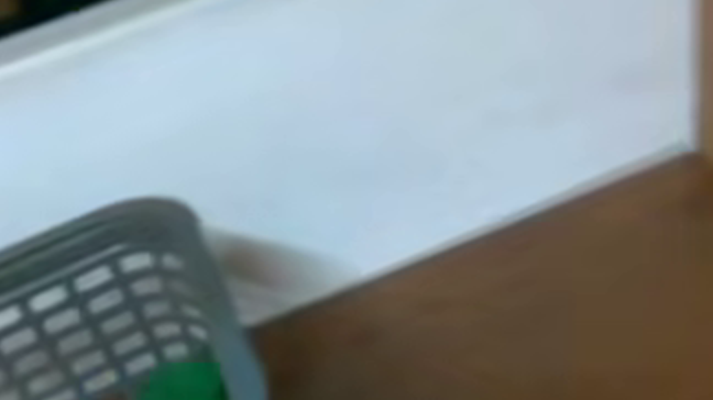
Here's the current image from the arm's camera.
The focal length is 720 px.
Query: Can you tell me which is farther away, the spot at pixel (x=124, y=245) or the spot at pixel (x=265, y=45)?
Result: the spot at pixel (x=265, y=45)
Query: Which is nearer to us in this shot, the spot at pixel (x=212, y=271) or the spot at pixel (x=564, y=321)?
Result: the spot at pixel (x=212, y=271)
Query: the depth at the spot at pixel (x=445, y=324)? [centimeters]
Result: 74.9 cm
